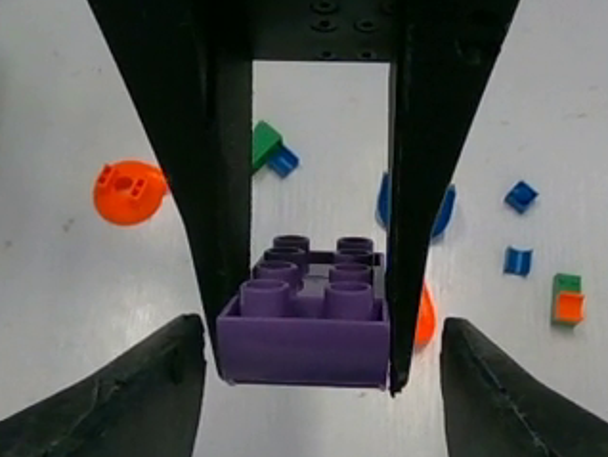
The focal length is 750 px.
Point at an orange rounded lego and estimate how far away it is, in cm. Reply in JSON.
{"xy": [129, 188], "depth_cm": 50.8}
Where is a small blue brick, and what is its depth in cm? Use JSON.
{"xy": [519, 197], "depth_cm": 50.4}
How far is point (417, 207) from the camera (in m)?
0.141
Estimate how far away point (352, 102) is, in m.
0.532
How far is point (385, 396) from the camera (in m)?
0.464
